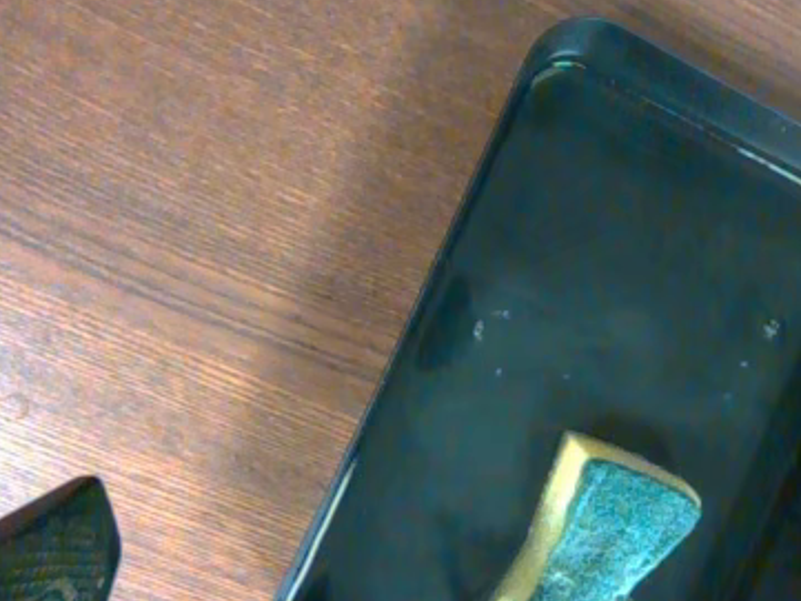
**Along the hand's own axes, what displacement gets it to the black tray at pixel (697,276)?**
0.093 metres right / 0.066 metres down / 0.194 metres forward

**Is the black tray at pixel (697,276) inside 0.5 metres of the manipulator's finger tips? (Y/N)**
Y

